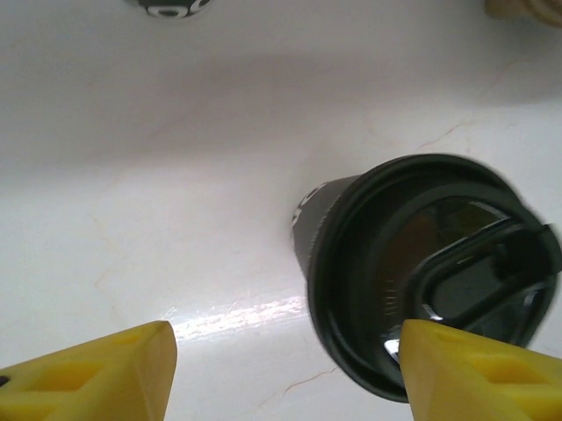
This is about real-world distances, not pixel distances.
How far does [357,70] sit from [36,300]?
0.242 metres

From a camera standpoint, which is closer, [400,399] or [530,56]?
[400,399]

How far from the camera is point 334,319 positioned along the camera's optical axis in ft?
0.383

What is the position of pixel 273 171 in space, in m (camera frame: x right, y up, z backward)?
(-0.005, 0.024, -0.218)

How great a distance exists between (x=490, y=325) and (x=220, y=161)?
0.160 metres

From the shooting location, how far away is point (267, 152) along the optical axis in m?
0.216

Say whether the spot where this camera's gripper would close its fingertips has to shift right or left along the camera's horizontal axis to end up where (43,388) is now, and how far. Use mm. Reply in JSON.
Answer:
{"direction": "left", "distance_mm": 46}

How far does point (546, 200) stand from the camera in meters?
0.253

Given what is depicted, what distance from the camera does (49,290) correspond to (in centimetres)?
20.5

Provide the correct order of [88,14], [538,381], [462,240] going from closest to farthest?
[538,381] < [462,240] < [88,14]

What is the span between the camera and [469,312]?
11.1cm

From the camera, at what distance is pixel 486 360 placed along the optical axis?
0.070 m

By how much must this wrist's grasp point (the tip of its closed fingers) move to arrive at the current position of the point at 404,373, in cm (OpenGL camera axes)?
(3.1, -0.9, 0.2)

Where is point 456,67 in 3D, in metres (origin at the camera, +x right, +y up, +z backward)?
(0.117, 0.096, -0.229)

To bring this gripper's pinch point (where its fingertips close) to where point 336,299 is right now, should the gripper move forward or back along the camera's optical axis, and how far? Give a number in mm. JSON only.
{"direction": "forward", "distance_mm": 23}

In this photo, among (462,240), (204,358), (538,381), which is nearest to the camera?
(538,381)

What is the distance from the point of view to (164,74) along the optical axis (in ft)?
0.659

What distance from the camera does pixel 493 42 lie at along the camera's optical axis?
23.1 cm

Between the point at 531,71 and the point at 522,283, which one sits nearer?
the point at 522,283

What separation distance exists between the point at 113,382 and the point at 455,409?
64mm

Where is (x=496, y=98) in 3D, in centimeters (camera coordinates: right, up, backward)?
(14.9, 7.7, -23.6)

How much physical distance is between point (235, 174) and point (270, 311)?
0.305 ft

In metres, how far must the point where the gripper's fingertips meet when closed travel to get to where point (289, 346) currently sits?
0.151

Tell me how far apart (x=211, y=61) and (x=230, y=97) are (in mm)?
23

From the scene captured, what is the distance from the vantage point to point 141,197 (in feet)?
0.679

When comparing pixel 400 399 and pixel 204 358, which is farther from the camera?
pixel 204 358
